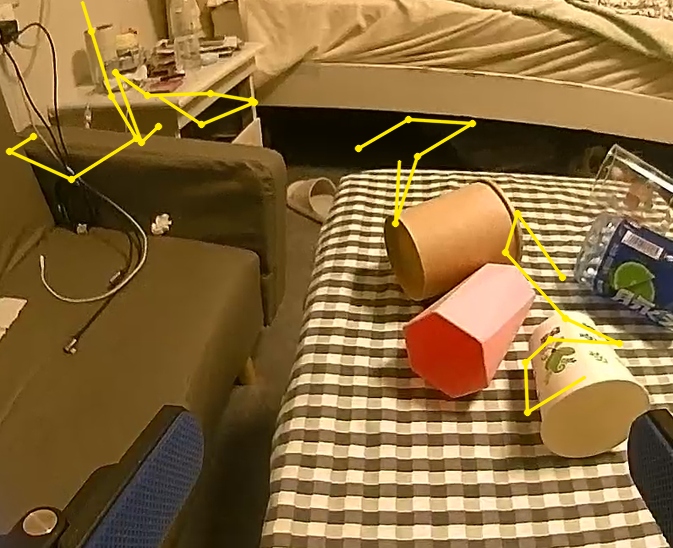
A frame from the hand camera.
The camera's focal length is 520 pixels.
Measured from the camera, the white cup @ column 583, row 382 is 269 mm away.
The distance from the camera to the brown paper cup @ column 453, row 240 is 387 mm.
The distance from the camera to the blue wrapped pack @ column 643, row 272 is 363 mm.
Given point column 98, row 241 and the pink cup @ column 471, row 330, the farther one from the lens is point column 98, row 241.
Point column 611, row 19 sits 1167 mm from the camera.
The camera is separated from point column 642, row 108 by 1253 mm.
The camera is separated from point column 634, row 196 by 517 mm.
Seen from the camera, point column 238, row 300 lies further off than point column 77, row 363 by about 149 mm.
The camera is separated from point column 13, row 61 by 880 mm.
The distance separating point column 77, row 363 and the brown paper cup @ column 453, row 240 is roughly 559 mm.
